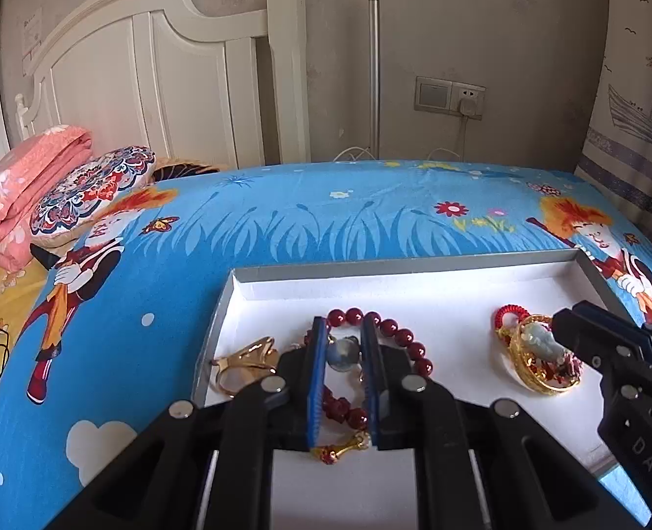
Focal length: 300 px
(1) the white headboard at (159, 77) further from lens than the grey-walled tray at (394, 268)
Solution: yep
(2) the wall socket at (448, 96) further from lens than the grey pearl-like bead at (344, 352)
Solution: yep
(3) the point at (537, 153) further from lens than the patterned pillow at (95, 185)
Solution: yep
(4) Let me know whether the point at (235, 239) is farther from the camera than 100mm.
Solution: yep
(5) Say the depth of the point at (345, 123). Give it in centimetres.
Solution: 70.6cm
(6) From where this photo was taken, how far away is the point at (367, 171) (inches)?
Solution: 15.1in
